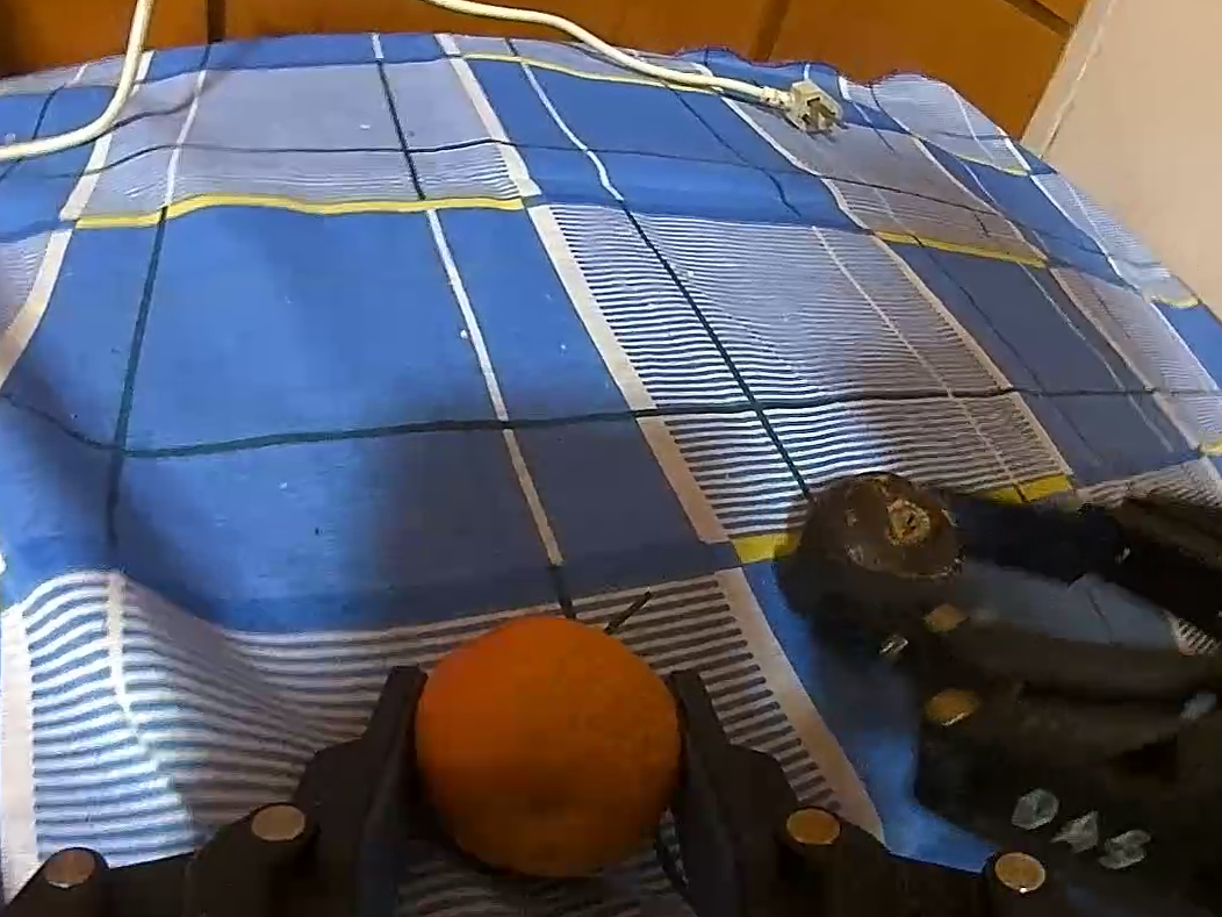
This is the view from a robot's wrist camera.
If an editor dragged the two together until they overlapped, respecting occlusion by depth, which of the brown fruit near (874,551) or the orange near (548,749) would get covered?
the brown fruit
If the photo is revealed on screen with a downward wipe, which of the brown fruit near (874,551) or the orange near (548,749) shows up first?
the brown fruit
For the orange near (548,749) and the brown fruit near (874,551) to be equally far from the camera by moving only the brown fruit near (874,551), should the brown fruit near (874,551) go away from the camera or toward the camera?
toward the camera
If the orange near (548,749) were spun around to face directly toward the brown fruit near (874,551), which side of the picture would it be facing, left or right?
right
Placing cropped thumbnails of the orange near (548,749) and the brown fruit near (874,551) side by side in their original left-to-right order, which would be at the left end, the brown fruit near (874,551) or the orange near (548,749)?
the orange
Is the claim 'the blue checked cloth near (339,342) is not on the left side of the photo' correct?
no
